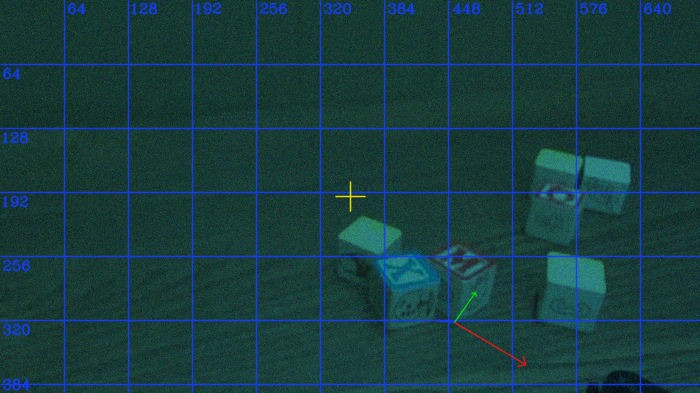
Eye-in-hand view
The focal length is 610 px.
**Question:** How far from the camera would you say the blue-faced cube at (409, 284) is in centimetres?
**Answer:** Approximately 34.6 centimeters

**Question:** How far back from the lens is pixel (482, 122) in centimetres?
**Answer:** Approximately 61.5 centimeters

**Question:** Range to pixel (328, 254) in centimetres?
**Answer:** Approximately 41.5 centimeters

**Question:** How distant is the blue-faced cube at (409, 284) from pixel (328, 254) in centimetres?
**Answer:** Approximately 8.4 centimeters

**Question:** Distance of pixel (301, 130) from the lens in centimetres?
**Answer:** Approximately 58.5 centimeters

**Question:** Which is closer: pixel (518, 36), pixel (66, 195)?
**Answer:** Pixel (66, 195)

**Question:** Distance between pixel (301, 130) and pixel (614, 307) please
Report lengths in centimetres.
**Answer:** Approximately 31.1 centimeters

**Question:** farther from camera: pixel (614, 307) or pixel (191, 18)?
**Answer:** Pixel (191, 18)

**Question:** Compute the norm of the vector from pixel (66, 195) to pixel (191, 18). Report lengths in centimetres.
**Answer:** Approximately 21.4 centimeters

